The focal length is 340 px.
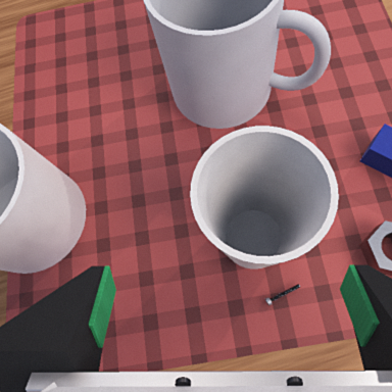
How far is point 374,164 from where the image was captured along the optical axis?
0.817 feet

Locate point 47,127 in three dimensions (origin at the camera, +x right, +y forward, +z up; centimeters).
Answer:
(-13.1, 30.1, 6.0)

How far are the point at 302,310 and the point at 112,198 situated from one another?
0.16 m

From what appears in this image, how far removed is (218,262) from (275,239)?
44mm

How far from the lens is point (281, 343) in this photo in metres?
0.22

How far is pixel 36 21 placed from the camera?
34.4 centimetres

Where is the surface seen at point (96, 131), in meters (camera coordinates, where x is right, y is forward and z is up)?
(-0.086, 0.294, 0.056)

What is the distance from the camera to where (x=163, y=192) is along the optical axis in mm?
268

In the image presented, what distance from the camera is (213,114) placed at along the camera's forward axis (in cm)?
26.1

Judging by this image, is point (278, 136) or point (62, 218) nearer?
point (278, 136)

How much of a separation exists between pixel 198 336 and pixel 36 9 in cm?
35.2

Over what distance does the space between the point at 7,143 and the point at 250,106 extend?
0.18 metres

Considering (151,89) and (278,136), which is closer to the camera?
(278,136)

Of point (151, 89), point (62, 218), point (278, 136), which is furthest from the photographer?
point (151, 89)

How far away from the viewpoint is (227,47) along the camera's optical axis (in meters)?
0.20

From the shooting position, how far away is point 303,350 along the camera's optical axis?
0.724 feet

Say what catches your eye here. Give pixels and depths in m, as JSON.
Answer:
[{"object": "bolt", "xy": [281, 294], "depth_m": 0.229}, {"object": "cup", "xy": [264, 195], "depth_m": 0.223}, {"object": "mug", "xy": [231, 57], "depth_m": 0.203}]

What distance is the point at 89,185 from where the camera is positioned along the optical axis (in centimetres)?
27.8
